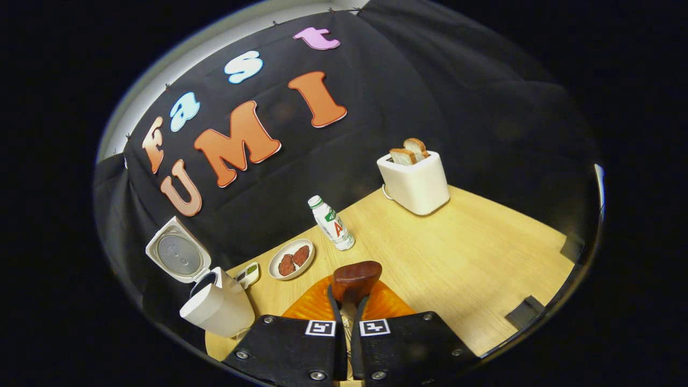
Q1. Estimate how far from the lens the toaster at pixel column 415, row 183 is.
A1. roughly 384 millimetres

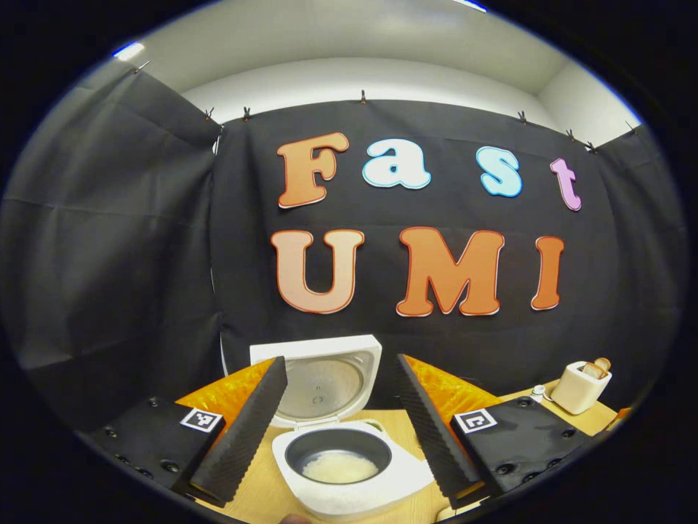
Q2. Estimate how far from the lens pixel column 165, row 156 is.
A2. roughly 570 millimetres

